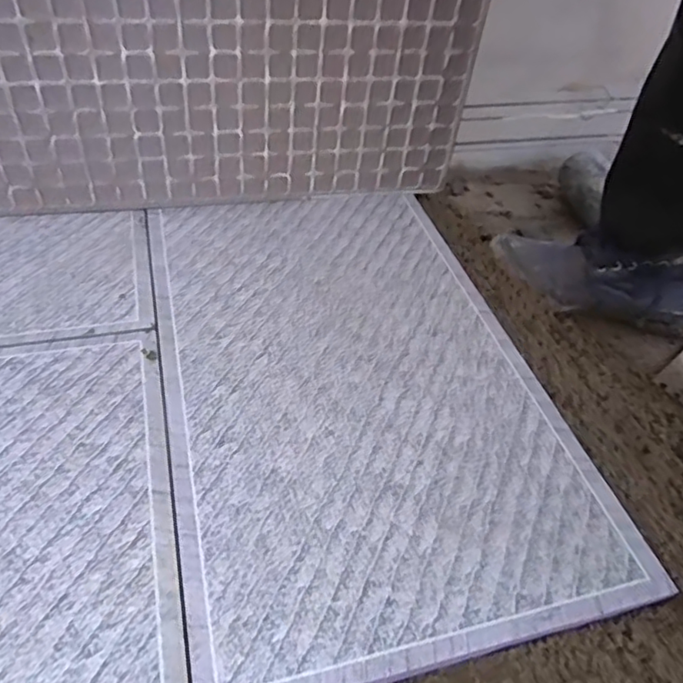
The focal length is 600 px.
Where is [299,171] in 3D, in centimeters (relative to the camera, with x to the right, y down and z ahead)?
(-4.6, -18.4, 63.4)

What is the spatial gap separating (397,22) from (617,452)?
16.56 inches

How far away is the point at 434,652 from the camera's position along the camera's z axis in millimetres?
357

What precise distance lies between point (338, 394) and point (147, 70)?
1.095 feet

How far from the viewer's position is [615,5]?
74.5cm

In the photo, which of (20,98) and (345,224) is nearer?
(20,98)

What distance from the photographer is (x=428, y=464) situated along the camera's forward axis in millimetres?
441

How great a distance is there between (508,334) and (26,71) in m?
0.479

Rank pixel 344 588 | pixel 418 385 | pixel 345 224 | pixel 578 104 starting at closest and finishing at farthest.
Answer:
pixel 344 588, pixel 418 385, pixel 345 224, pixel 578 104

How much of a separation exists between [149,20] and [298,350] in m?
0.307

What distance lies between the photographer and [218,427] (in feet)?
1.466

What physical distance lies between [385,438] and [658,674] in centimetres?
21.4

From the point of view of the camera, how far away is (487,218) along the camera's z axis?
808 mm

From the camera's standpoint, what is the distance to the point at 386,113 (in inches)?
23.84

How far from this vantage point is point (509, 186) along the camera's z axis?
862mm

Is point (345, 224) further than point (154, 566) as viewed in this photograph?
Yes

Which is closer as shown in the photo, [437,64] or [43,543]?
[43,543]

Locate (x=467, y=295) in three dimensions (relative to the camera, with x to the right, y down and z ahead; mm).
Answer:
(119, -45, 574)

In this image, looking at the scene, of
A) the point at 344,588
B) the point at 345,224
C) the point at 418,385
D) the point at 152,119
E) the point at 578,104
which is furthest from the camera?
the point at 578,104

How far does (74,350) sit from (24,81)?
242 millimetres

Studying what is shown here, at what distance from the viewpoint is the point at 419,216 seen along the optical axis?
2.161 feet

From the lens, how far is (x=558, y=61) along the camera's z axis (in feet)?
2.567

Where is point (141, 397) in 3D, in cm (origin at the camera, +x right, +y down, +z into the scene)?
(-15.4, 4.2, 45.8)
